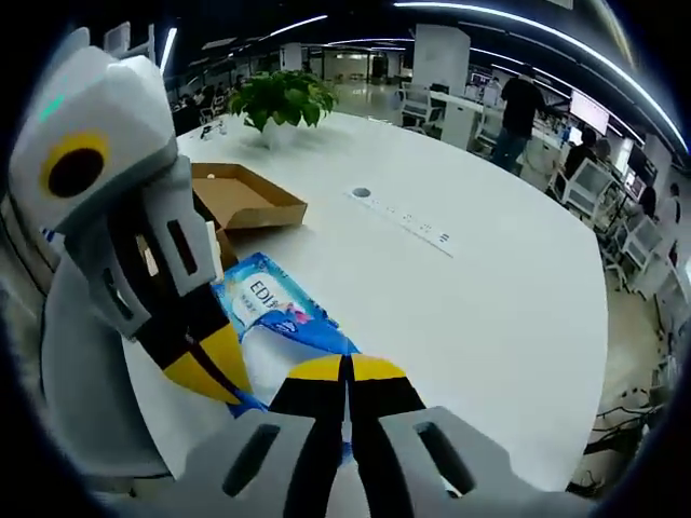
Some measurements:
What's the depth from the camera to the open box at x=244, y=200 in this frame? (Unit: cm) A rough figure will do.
about 43 cm
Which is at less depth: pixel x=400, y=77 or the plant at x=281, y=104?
the plant at x=281, y=104
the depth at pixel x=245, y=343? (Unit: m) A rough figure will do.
about 0.14 m
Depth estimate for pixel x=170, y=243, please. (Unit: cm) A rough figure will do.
about 8 cm
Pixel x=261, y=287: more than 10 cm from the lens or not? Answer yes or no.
yes
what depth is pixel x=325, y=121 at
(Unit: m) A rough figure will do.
about 0.99 m
